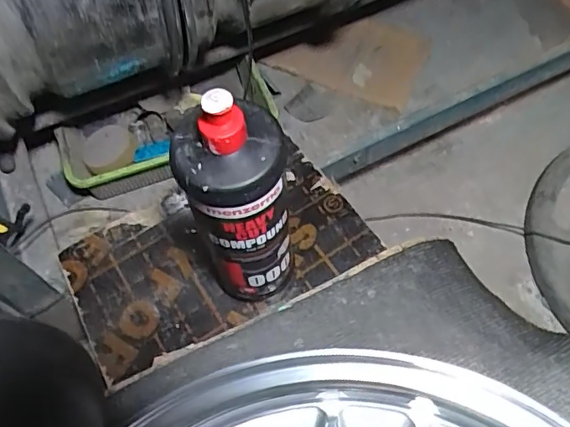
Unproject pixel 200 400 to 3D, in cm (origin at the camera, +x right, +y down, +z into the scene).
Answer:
(-4.9, 11.0, 30.3)

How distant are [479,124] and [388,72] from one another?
8.03 inches

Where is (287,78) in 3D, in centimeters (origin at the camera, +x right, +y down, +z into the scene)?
(0.5, -24.6, 94.0)

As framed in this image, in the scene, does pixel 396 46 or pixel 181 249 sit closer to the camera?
pixel 181 249

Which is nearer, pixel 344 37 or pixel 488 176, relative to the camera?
pixel 488 176

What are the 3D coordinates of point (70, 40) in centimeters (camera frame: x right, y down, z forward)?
(-21.3, -17.2, 51.5)

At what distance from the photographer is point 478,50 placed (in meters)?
0.916

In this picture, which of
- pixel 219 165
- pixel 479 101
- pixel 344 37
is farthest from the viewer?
pixel 344 37

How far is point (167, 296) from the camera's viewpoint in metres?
0.545

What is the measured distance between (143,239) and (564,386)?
0.450 meters

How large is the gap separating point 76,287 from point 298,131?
449mm

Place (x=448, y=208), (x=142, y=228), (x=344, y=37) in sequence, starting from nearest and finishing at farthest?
(x=142, y=228)
(x=448, y=208)
(x=344, y=37)

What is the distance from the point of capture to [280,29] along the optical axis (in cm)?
74.4

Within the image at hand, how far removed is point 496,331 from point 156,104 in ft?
2.022

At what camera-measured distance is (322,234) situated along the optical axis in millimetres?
572

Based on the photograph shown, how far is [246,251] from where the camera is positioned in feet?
1.383

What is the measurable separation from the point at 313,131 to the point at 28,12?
48.1cm

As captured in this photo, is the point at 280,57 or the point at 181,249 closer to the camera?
the point at 181,249

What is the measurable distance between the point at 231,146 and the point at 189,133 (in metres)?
0.037

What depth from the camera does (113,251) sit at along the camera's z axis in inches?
22.62

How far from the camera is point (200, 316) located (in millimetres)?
538

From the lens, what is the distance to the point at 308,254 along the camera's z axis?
0.565m

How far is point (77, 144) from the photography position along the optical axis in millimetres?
816
